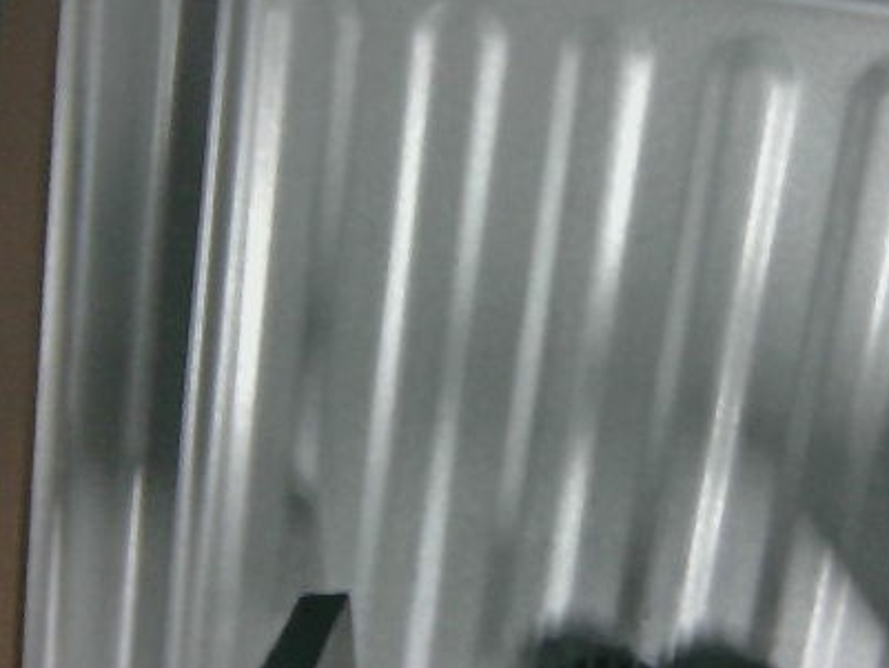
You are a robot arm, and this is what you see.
the ribbed metal tray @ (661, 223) distance from fingertips: 62 mm
